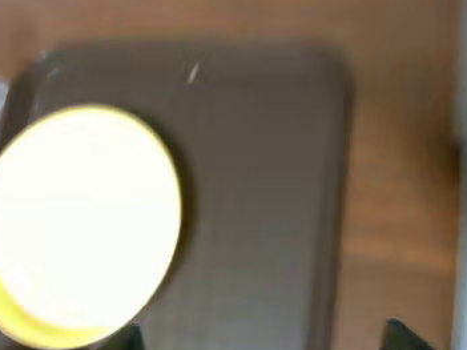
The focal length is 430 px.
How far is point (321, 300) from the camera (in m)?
0.297
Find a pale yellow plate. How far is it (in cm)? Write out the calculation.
Pixel: (76, 224)
Opposite edges: (18, 341), (131, 115)
Size in the image = √((131 − 18)² + (341 − 115)²) = 253 px
Physical size ≈ 19.3 cm
Depth = focal length × physical size / size in the image = 430 × 19.3 / 253 = 32.8 cm
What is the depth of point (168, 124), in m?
0.353
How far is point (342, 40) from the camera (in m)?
0.338
